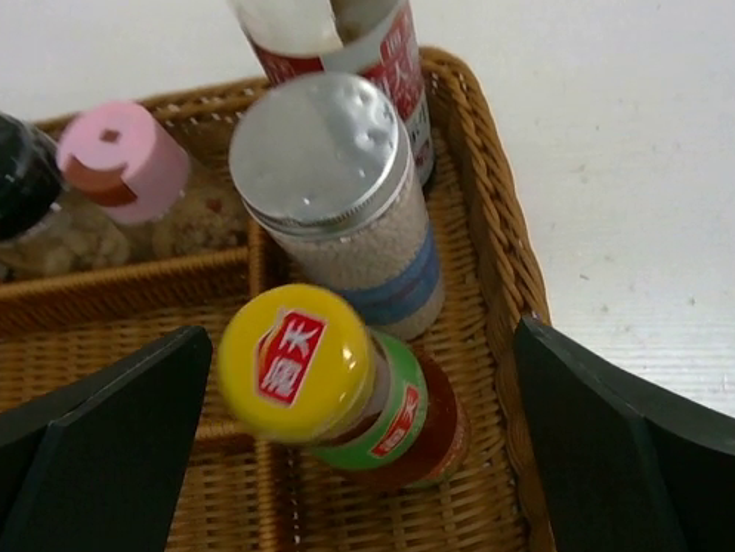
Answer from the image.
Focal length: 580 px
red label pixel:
(398, 56)
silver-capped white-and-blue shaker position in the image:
(326, 159)
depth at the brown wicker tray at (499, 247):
0.271m.
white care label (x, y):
No white care label visible.
